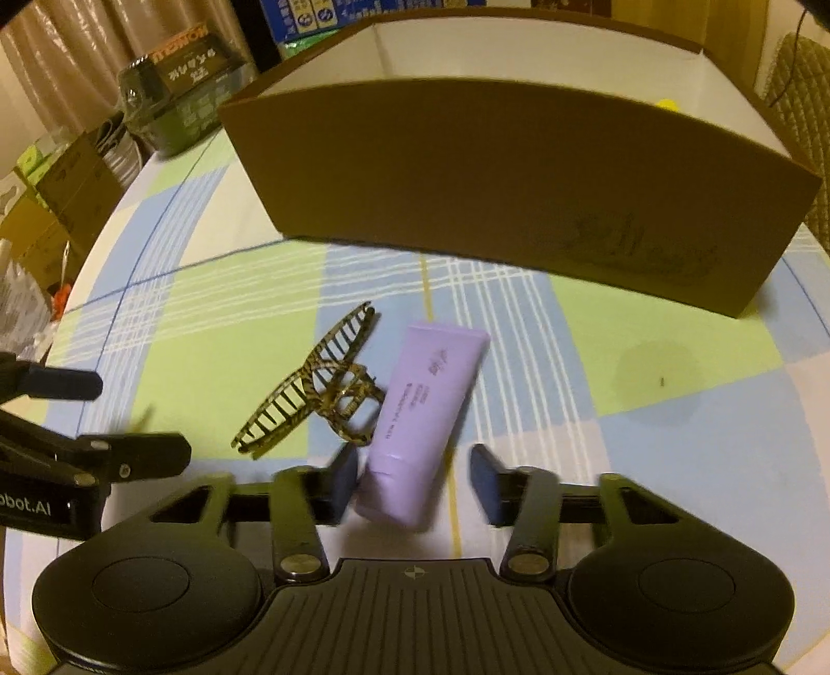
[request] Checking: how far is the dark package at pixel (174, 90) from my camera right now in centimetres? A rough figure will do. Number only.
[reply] 37
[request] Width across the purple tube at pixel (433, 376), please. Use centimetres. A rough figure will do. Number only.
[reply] 3
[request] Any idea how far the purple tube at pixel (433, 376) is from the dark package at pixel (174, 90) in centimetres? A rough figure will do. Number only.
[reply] 56
